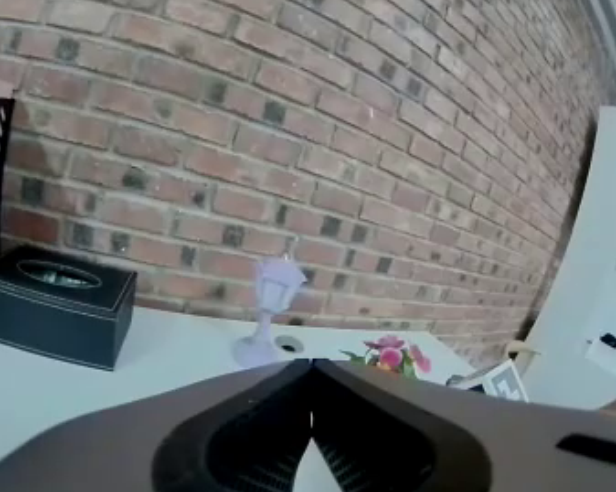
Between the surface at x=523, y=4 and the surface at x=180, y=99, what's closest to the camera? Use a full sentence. Comparing the surface at x=523, y=4 and the surface at x=180, y=99, the smaller distance from the camera belongs to the surface at x=180, y=99.
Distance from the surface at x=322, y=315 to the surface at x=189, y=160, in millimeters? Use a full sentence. In the real scene, the surface at x=189, y=160 and the surface at x=322, y=315 are separated by 443 mm, point to point.
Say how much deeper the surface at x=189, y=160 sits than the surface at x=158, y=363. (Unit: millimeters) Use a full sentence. How much farther the surface at x=189, y=160 is than the surface at x=158, y=363 from the camera: 61 mm.
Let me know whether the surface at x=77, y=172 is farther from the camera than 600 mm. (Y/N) N
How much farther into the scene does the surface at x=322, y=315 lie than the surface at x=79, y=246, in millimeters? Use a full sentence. The depth of the surface at x=322, y=315 exceeds that of the surface at x=79, y=246 by 246 mm.
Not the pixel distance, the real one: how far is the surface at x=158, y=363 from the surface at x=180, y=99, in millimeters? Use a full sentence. Measured point to point, the surface at x=158, y=363 and the surface at x=180, y=99 are 409 mm apart.
